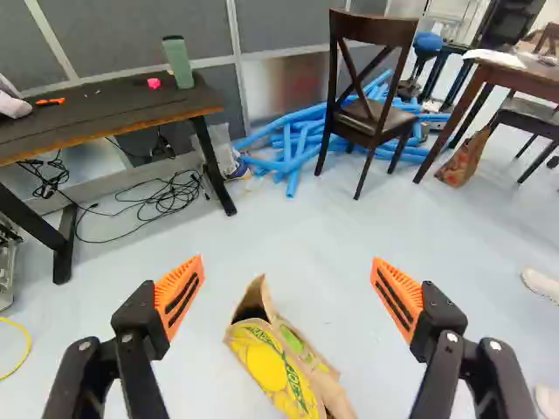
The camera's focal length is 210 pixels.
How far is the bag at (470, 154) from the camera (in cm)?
140.8
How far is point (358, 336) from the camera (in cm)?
86.8
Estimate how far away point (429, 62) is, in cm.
271.0
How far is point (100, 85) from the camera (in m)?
0.988
